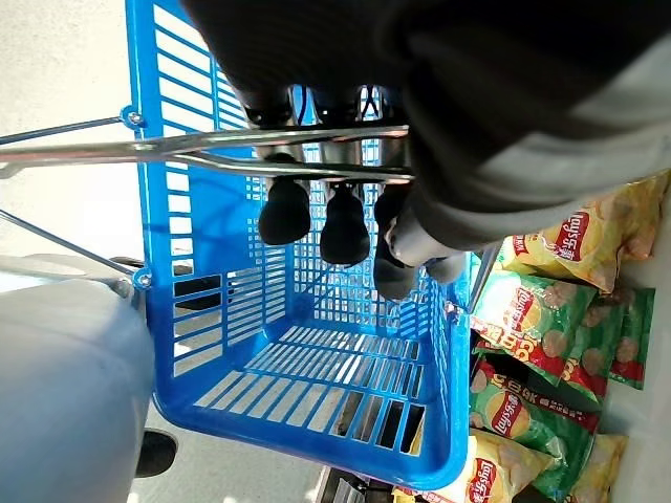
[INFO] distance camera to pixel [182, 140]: 115 millimeters
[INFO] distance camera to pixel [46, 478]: 125 millimeters
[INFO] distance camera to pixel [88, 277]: 254 millimeters
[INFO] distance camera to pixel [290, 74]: 74 millimeters
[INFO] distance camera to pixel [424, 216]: 83 millimeters
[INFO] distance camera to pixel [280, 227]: 122 millimeters
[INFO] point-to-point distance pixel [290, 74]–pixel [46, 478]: 170 millimeters
